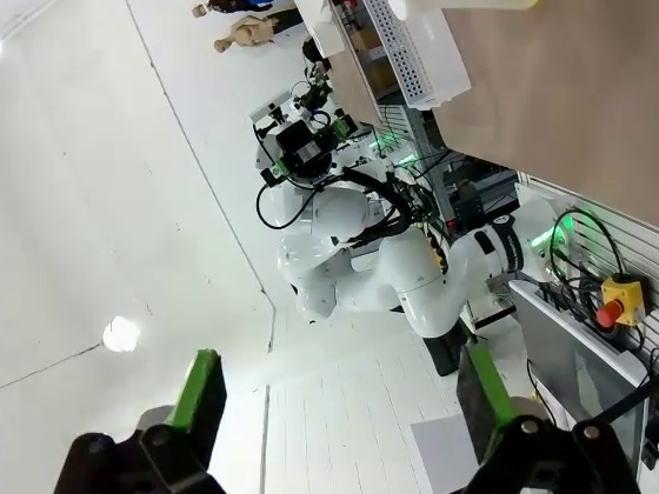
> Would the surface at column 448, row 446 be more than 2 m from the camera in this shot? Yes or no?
no
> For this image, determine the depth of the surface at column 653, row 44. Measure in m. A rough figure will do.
The surface at column 653, row 44 sits 0.3 m from the camera.
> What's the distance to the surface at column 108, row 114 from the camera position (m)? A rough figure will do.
Measured from the camera, the surface at column 108, row 114 is 4.0 m away.
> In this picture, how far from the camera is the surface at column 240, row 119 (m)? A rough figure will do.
The surface at column 240, row 119 has a depth from the camera of 4.2 m.
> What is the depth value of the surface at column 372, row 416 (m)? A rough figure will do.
From the viewpoint of this photo, the surface at column 372, row 416 is 3.0 m away.
